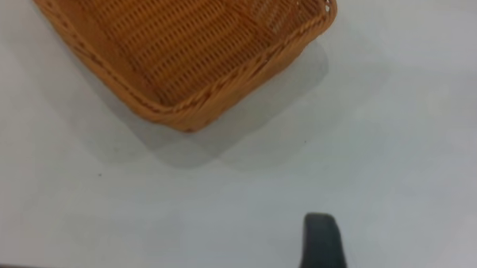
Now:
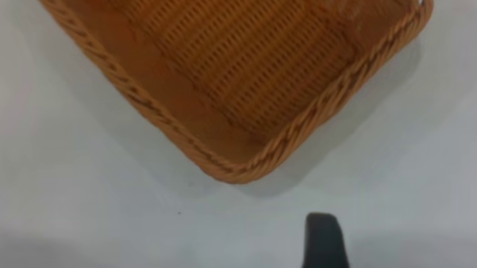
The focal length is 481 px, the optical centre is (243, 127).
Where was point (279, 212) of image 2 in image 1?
[195, 181]
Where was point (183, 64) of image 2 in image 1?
[127, 48]
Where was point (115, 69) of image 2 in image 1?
[67, 26]
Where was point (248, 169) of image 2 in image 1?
[173, 111]
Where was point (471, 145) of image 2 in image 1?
[360, 141]
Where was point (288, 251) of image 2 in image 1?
[198, 215]
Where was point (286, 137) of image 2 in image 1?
[209, 91]
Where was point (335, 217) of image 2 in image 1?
[243, 189]
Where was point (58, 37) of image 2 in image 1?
[13, 13]
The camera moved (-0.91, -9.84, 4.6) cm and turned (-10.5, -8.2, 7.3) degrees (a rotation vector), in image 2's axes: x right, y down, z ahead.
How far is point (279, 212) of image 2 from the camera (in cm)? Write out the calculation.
In image 1: (195, 181)
Lens distortion: small
Without the rotation = (195, 181) rotated by (10.5, 8.2, -7.3) degrees = (266, 94)
Parallax in y = 94 - 212 = -118 px
Pixels from centre = 94 - 127 = -33 px
Depth = (focal length * move down - pixels from centre * move ahead) / parallax = (481 * (-9.84) - (-33) * 4.6) / (-118) = (-4733.04 - (-151.8)) / (-118) = -4581.24 / (-118) = 38.8 cm
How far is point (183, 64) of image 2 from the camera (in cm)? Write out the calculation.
In image 1: (127, 48)
Lens distortion: small
Without the rotation = (127, 48) rotated by (10.5, 8.2, -7.3) degrees = (179, -31)
Parallax in y = -31 - 64 = -95 px
Pixels from centre = -31 - 127 = -158 px
Depth = (focal length * move down - pixels from centre * move ahead) / parallax = (481 * (-9.84) - (-158) * 4.6) / (-95) = (-4733.04 - (-726.8)) / (-95) = -4006.24 / (-95) = 42.2 cm
